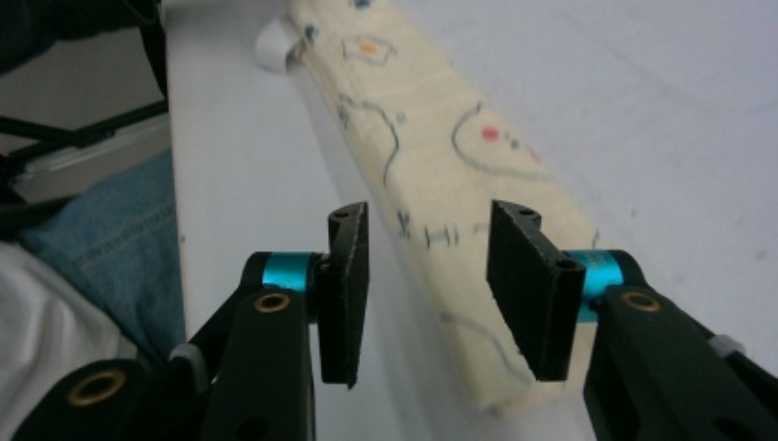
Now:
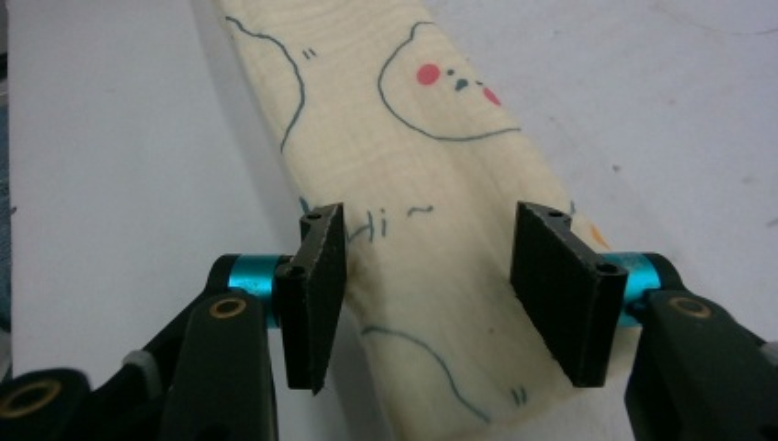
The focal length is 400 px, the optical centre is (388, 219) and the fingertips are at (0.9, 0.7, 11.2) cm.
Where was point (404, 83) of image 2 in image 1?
[472, 137]
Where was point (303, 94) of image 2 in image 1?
[397, 144]
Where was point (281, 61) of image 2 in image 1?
[381, 123]
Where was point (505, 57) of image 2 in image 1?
[545, 129]
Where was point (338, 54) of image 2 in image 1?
[423, 118]
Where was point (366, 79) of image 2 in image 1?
[443, 135]
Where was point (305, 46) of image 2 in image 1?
[398, 113]
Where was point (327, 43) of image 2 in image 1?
[414, 111]
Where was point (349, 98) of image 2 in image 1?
[431, 146]
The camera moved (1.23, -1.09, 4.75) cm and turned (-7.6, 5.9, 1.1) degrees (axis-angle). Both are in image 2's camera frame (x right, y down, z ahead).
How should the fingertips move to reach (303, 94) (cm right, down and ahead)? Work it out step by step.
Same point in image 1: (397, 144)
Lens distortion: small
Corrected for the turn = (397, 144) rotated by (7.6, -5.9, -1.1) degrees = (353, 87)
Shift in x = 353 − 303 = 50 px
Pixels from centre = 353 − 388 = -35 px
Depth = (focal length × move right − pixels from centre × move ahead) ÷ shift = (400 × 1.23 − (-35) × 4.75) ÷ 50 = (492 − (-166.25)) ÷ 50 = 658.25 ÷ 50 = 13.2 cm
Right of the camera = (x − centre x) × depth ÷ focal length = (303 − 388) × 13.2 ÷ 400 = -2.8 cm
Down from the camera = (y − centre y) × depth ÷ focal length = (94 − 219) × 13.2 ÷ 400 = -4.1 cm
From the fingertips = (right, down, depth) − fingertips = (-2.8, -4.1, 13.2) − (0.9, 0.7, 11.2) = (-3.7, -4.8, 2.0) cm
Between the fingers? no
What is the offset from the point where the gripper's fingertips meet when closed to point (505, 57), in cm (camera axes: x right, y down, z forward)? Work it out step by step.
Same point in image 1: (545, 129)
Lens distortion: small
Corrected for the turn = (545, 129) rotated by (7.6, -5.9, -1.1) degrees = (502, 73)
Shift in y = 73 − 57 = 16 px
Pixels from centre = 73 − 219 = -146 px
Depth = (focal length × move down − pixels from centre × move ahead) ÷ shift = (400 × (-1.09) − (-146) × 4.75) ÷ 16 = (-436 − (-693.5)) ÷ 16 = 257.5 ÷ 16 = 16.1 cm
Right of the camera = (x − centre x) × depth ÷ focal length = (505 − 388) × 16.1 ÷ 400 = 4.7 cm
Down from the camera = (y − centre y) × depth ÷ focal length = (57 − 219) × 16.1 ÷ 400 = -6.5 cm
From the fingertips = (right, down, depth) − fingertips = (4.7, -6.5, 16.1) − (0.9, 0.7, 11.2) = (3.8, -7.2, 4.9) cm
Between the fingers? no
